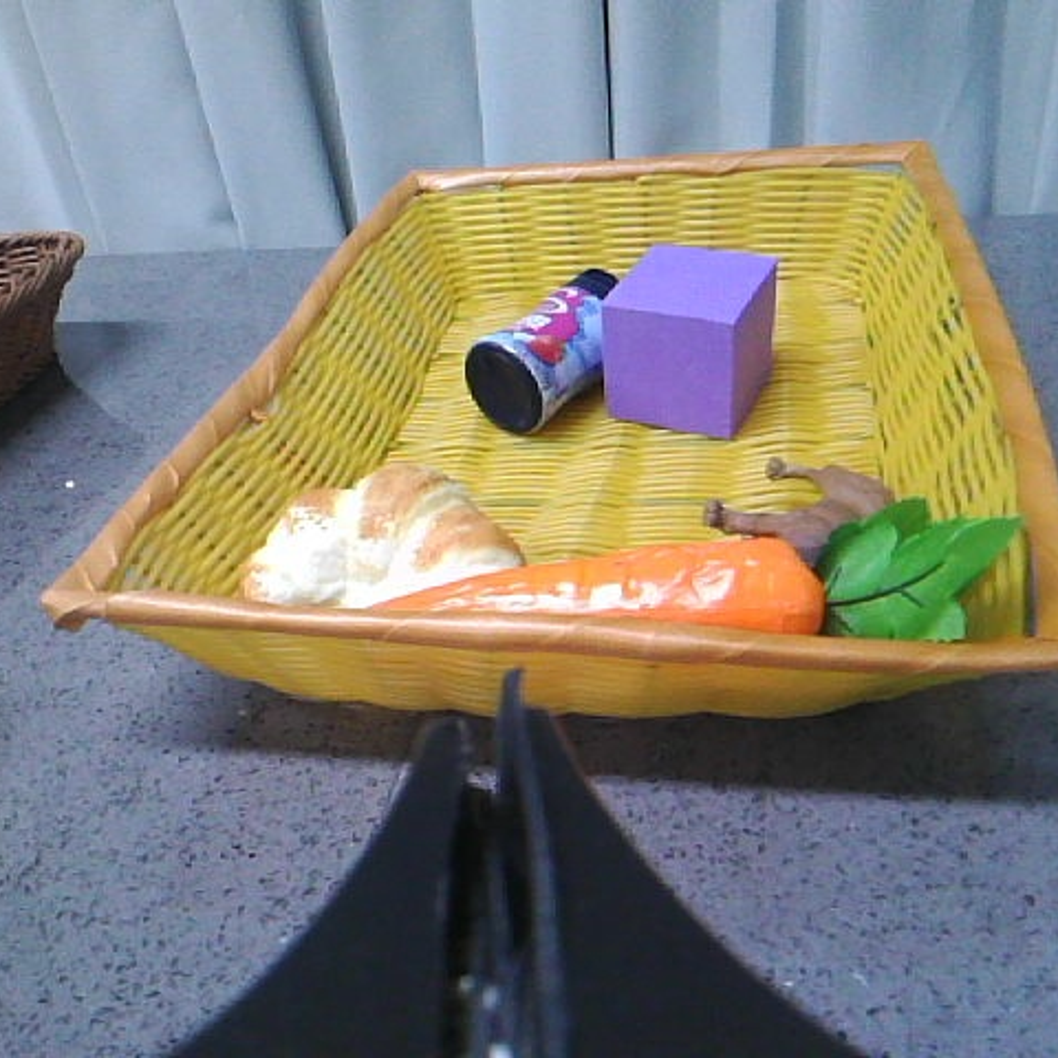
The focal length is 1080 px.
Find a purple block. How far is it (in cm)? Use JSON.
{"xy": [686, 320], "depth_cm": 44.9}
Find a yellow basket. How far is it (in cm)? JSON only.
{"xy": [902, 384], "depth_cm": 45.0}
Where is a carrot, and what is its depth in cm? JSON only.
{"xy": [735, 583], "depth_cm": 30.0}
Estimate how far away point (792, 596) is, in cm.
29.6
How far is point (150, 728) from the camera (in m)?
0.372
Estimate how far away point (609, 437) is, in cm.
49.0
